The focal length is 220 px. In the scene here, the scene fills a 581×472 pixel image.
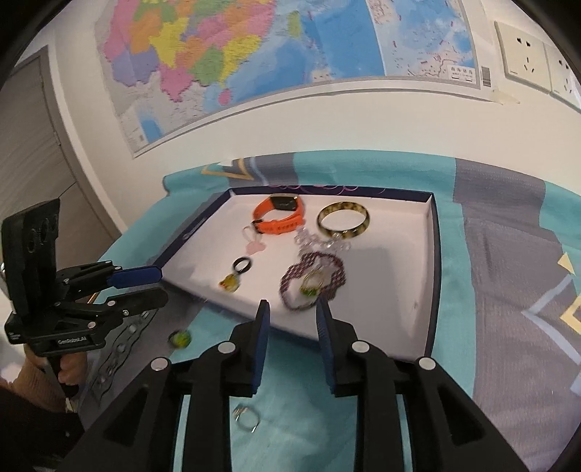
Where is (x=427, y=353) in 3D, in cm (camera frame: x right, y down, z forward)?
(8.0, 6.0, 10.2)

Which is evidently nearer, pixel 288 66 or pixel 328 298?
pixel 328 298

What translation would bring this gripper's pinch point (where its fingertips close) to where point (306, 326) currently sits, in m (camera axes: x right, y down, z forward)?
(0.011, 0.024, 0.042)

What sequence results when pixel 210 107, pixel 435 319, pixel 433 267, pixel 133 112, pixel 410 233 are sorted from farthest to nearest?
pixel 133 112, pixel 210 107, pixel 410 233, pixel 433 267, pixel 435 319

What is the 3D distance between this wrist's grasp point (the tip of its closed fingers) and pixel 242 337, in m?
0.048

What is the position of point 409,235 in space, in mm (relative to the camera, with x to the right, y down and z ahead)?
(124, -17, 211)

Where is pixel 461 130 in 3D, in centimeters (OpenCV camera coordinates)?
(23.0, -16.3, 20.1)

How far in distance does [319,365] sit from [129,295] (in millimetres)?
155

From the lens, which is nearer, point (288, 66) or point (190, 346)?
point (190, 346)

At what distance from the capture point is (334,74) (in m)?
0.233

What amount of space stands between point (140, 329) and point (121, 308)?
0.361 feet

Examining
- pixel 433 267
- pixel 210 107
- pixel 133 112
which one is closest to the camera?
pixel 433 267

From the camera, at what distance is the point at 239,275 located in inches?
9.20

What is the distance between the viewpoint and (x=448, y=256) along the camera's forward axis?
177 mm

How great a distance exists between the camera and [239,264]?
24.5 centimetres

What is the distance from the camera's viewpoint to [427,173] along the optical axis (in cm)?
25.4

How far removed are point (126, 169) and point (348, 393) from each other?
994mm

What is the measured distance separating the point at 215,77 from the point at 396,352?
473 millimetres

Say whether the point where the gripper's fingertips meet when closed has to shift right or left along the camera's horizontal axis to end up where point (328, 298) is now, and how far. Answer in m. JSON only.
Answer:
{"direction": "right", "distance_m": 0.030}

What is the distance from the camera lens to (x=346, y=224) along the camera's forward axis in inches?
9.82

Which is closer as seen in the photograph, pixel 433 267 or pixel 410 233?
pixel 433 267

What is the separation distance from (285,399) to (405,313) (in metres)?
0.112

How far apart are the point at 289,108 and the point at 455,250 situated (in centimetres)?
30.7

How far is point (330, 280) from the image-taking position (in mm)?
191

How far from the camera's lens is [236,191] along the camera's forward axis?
34.2 centimetres

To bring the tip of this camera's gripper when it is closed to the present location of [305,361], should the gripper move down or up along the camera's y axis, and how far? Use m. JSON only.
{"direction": "down", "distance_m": 0.045}

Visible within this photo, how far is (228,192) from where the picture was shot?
0.343 metres
